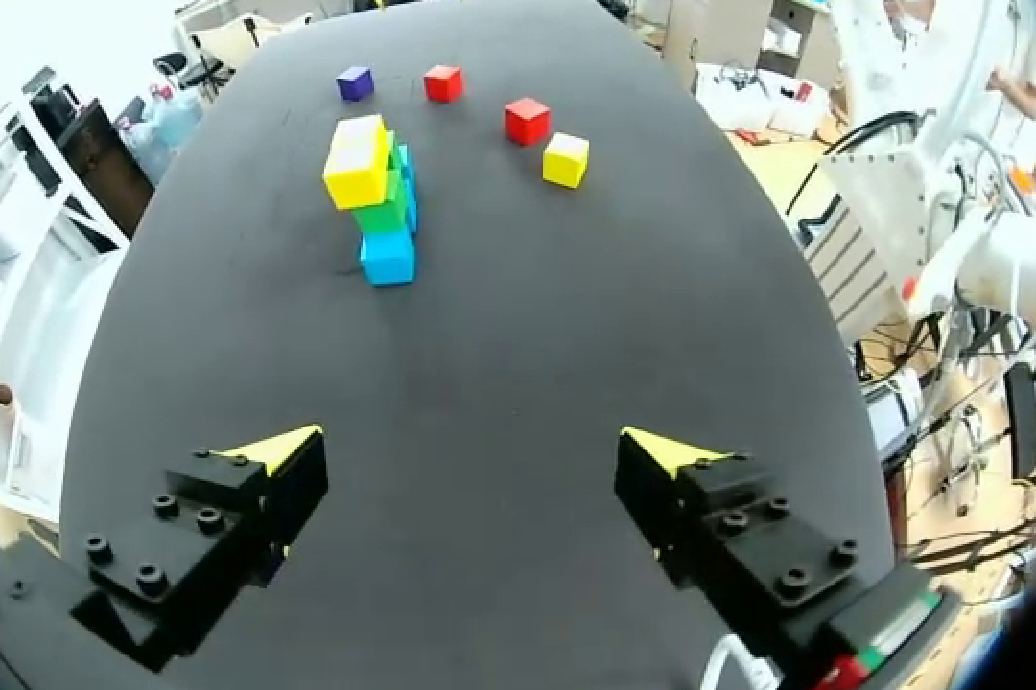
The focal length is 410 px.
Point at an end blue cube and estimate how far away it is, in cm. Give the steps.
Location: (388, 253)
Opposite edges: (359, 257), (415, 257)
Size in the image = 415 - 359 = 56 px
True size ~ 3.7 cm
Depth = focal length * true size / size in the image = 410 * 3.7 / 56 = 27.1 cm
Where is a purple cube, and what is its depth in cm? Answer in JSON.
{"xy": [355, 85], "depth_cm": 42.0}
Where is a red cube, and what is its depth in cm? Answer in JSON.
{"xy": [530, 119], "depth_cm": 33.5}
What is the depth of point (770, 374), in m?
0.217
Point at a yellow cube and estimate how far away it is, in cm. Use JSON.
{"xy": [563, 167], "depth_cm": 31.0}
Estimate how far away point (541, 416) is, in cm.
22.4
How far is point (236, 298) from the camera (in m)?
0.289
